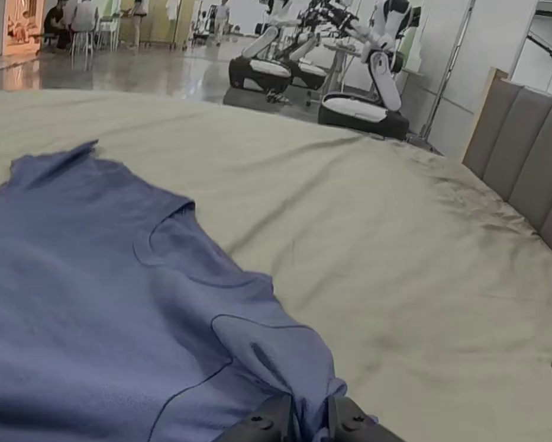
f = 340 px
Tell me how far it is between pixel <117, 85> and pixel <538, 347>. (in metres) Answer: 4.23m
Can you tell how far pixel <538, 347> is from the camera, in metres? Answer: 0.33m
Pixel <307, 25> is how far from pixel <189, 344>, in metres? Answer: 4.17m
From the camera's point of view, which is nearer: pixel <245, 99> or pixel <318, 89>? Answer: pixel <245, 99>
